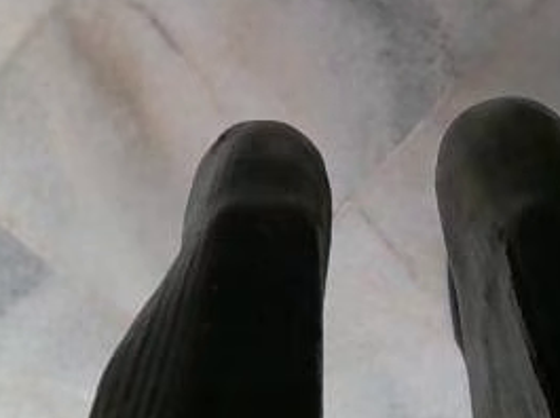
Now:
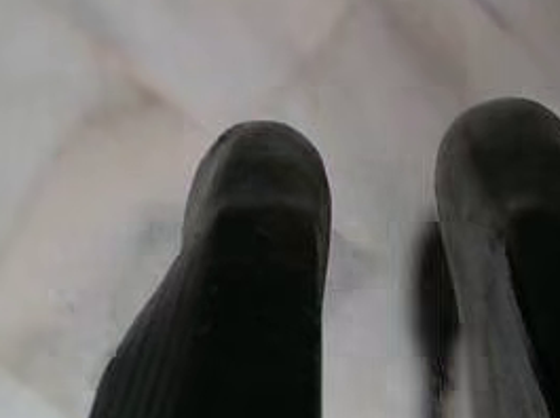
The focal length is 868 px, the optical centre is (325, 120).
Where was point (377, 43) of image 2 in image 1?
[59, 60]
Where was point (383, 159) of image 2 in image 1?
[60, 170]
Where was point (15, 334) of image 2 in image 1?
out of view
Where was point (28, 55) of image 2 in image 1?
out of view
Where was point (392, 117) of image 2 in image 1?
[69, 131]
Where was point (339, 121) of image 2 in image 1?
[21, 133]
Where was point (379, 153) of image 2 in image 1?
[56, 164]
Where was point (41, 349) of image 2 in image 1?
out of view
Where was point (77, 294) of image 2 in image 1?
out of view
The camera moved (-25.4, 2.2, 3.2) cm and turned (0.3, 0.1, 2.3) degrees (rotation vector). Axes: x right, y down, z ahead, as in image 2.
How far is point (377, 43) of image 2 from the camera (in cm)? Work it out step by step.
Same point in image 1: (59, 60)
Lens distortion: small
With the camera's turn undone = (59, 60) rotated by (-0.3, -0.1, -2.3) degrees = (55, 75)
Parallax in x = 55 - 377 = -322 px
Pixels from centre = 55 - 325 = -270 px
Depth = (focal length × move right - pixels from centre × move ahead) / parallax = (868 × (-25.4) - (-270) × 3.2) / (-322) = (-22047.2 - (-864)) / (-322) = -21183.2 / (-322) = 65.8 cm
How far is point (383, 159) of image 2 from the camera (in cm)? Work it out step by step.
Same point in image 1: (60, 170)
Lens distortion: small
With the camera's turn undone = (60, 170) rotated by (-0.3, -0.1, -2.3) degrees = (61, 185)
Parallax in x = 61 - 383 = -322 px
Pixels from centre = 61 - 325 = -264 px
Depth = (focal length × move right - pixels from centre × move ahead) / parallax = (868 × (-25.4) - (-264) × 3.2) / (-322) = (-22047.2 - (-844.8)) / (-322) = -21202.4 / (-322) = 65.8 cm
